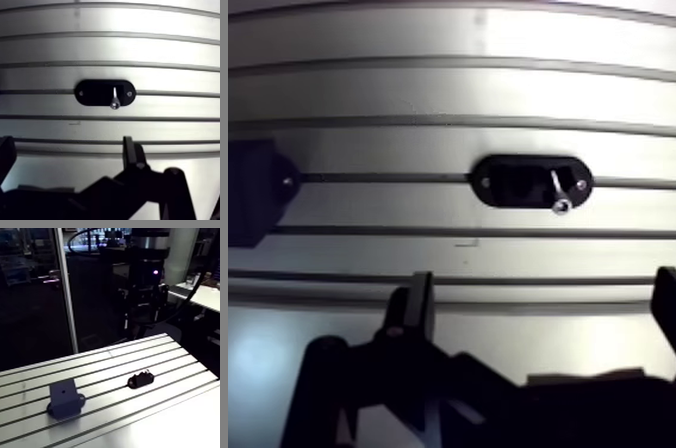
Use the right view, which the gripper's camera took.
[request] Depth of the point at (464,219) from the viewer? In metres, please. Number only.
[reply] 0.405
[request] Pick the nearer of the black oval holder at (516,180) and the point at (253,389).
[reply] black oval holder at (516,180)
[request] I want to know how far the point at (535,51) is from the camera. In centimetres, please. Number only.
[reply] 34.9
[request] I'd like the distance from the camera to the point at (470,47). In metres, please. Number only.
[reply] 0.350
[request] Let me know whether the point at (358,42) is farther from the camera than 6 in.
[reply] Yes
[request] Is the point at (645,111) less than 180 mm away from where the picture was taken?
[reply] No
